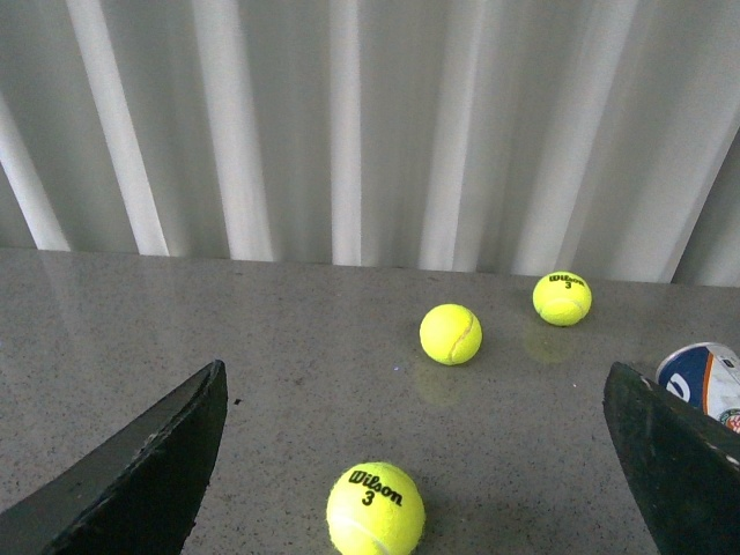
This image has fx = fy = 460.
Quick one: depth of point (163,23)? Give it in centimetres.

~54.3 cm

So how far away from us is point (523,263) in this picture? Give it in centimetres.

~68.6 cm

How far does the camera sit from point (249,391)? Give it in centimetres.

~46.2 cm

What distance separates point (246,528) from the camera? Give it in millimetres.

~341 mm

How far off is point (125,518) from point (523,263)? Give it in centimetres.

~67.7 cm

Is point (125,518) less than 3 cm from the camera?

no

